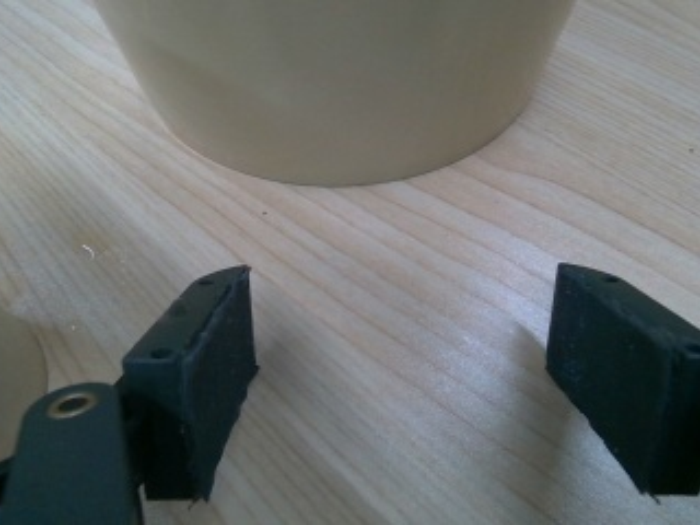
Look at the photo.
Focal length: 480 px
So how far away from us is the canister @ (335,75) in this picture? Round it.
roughly 10 cm
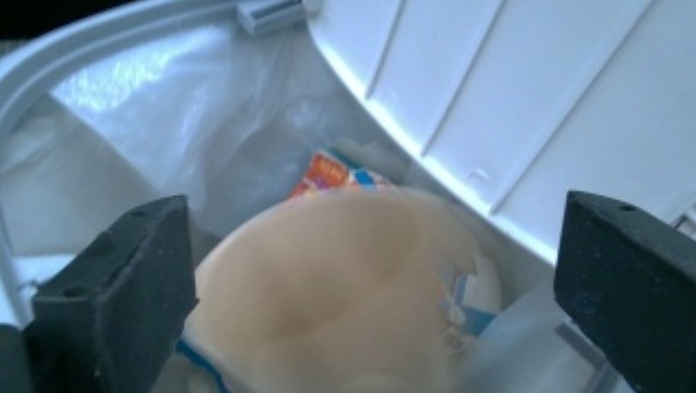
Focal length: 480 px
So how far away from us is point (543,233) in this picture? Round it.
roughly 15 cm
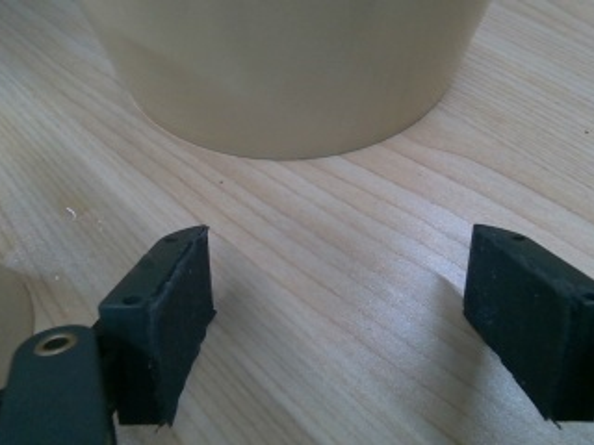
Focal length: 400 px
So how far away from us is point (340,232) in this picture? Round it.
roughly 12 cm
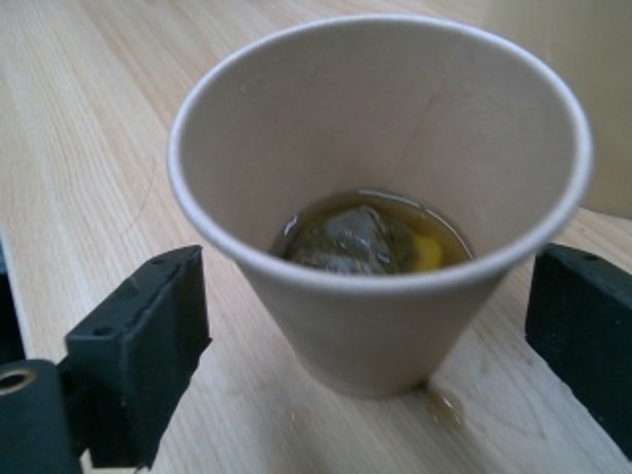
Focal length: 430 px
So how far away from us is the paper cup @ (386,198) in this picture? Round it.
roughly 12 cm
